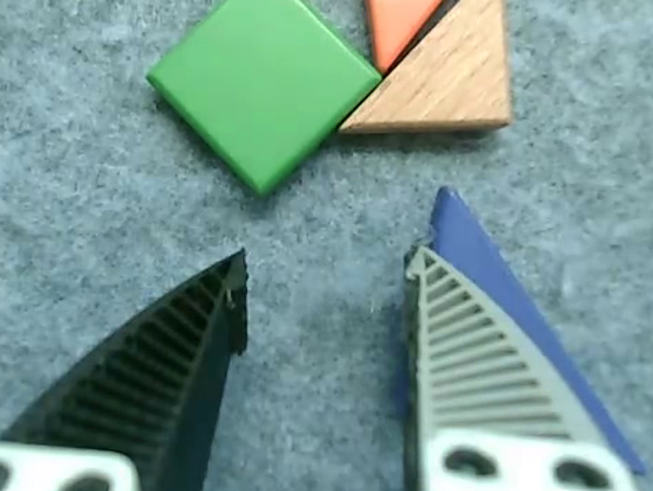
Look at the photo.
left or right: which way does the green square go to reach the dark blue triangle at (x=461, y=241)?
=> Right.
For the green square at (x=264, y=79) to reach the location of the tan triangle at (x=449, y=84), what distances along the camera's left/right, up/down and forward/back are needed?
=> 3.7 cm right, then 0.1 cm down, then 0.1 cm back.
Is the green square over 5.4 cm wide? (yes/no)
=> No.
